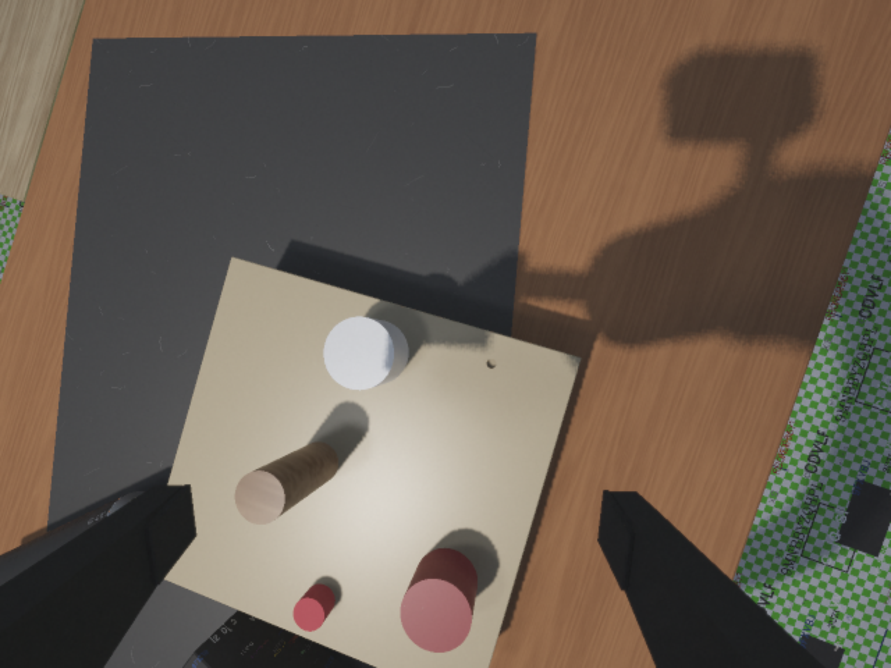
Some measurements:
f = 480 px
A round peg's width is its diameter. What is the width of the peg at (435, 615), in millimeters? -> about 32 mm
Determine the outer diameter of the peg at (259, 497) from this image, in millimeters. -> about 22 mm
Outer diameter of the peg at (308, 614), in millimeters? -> about 17 mm
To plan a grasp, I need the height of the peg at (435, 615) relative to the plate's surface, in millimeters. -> about 33 mm
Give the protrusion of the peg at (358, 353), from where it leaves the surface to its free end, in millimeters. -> about 30 mm
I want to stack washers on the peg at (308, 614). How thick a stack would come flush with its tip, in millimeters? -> about 14 mm
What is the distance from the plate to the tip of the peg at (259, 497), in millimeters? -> about 59 mm
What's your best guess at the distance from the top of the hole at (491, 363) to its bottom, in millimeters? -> about 4 mm
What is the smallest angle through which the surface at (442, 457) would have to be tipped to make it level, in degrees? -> about 0 deg
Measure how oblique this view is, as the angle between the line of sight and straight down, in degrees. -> about 9 deg
